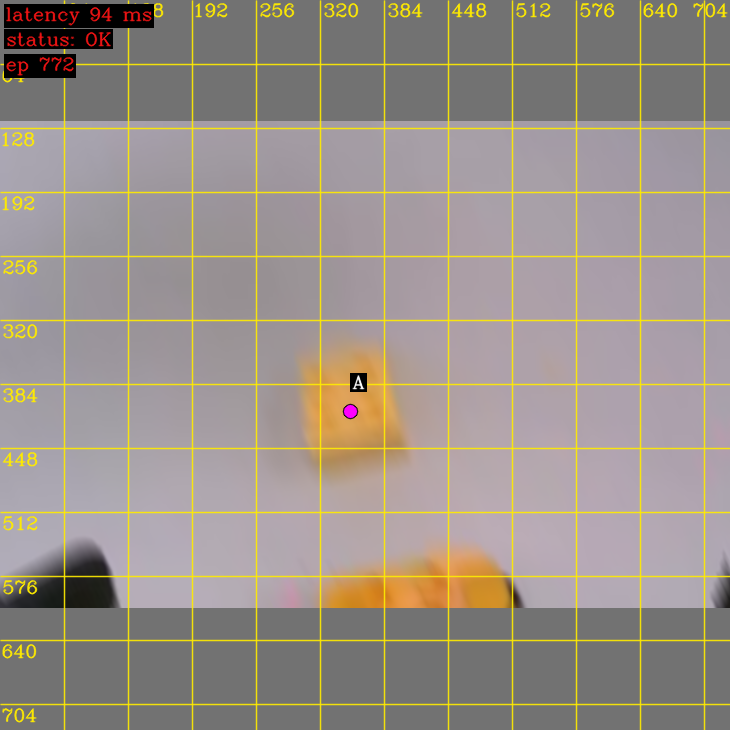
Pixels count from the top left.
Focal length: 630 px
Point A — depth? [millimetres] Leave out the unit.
217

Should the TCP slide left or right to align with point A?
left

